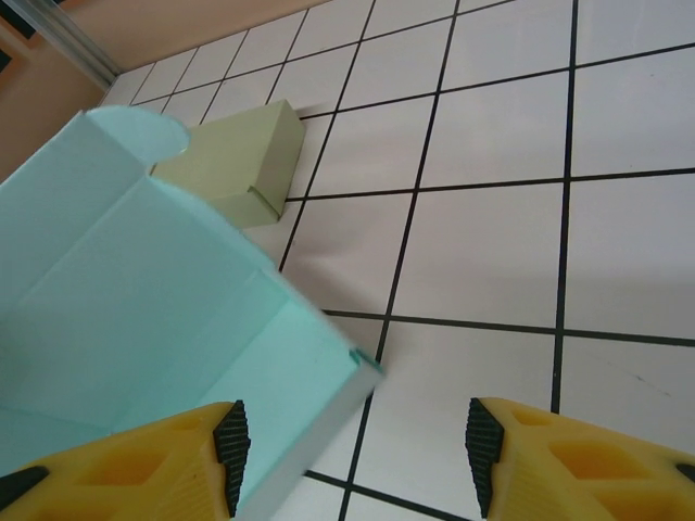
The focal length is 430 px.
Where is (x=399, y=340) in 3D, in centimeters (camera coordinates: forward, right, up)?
(26.4, 3.2, -4.6)

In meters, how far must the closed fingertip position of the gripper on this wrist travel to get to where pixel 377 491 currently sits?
0.160

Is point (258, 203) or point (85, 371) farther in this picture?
point (258, 203)

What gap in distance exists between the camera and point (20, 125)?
0.677 meters

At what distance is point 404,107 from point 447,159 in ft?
0.256

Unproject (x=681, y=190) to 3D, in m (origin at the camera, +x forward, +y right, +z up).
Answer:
(0.232, 0.182, 0.041)

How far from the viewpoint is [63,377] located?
0.218m

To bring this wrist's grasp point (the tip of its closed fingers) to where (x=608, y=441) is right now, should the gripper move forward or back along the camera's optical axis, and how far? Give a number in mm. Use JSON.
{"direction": "back", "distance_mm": 24}

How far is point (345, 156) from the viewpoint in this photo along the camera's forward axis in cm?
36.8

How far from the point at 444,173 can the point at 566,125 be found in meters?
0.085

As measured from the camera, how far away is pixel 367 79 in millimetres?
407

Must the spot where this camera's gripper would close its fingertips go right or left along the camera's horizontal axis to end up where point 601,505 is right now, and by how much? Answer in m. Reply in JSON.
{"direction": "right", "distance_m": 0.031}

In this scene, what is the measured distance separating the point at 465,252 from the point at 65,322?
22.6 cm

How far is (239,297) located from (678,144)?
0.278 metres

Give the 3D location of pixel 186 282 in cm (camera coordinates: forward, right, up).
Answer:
(24.5, -9.2, -1.0)

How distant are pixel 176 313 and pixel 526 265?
0.206 metres

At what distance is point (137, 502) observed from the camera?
0.055 meters

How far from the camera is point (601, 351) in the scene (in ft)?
0.696

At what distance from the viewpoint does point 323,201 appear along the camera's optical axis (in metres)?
0.354

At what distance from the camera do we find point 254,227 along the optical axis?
378mm

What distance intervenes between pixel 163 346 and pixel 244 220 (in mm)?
149

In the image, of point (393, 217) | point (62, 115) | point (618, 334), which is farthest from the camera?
point (62, 115)

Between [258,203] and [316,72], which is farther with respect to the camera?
[316,72]

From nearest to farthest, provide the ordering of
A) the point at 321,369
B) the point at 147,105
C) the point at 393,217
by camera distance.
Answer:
the point at 321,369 < the point at 393,217 < the point at 147,105

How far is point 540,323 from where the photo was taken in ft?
0.760

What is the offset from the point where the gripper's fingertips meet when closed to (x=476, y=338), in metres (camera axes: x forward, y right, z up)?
(0.150, 0.071, -0.007)

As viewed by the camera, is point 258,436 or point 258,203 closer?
point 258,436
